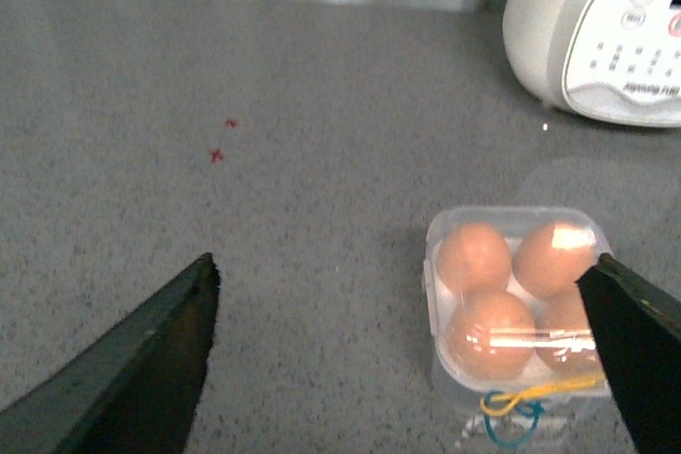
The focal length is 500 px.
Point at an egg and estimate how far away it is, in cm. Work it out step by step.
Pixel: (489, 328)
Opposite edges: (490, 291), (490, 379)
Size in the image = 379 - 291 = 88 px
Physical size ≈ 4.1 cm
Distance from the camera = focal length × physical size / size in the image = 500 × 4.1 / 88 = 23.3 cm
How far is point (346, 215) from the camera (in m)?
0.37
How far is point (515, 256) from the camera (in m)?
0.28
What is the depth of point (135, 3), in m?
0.66
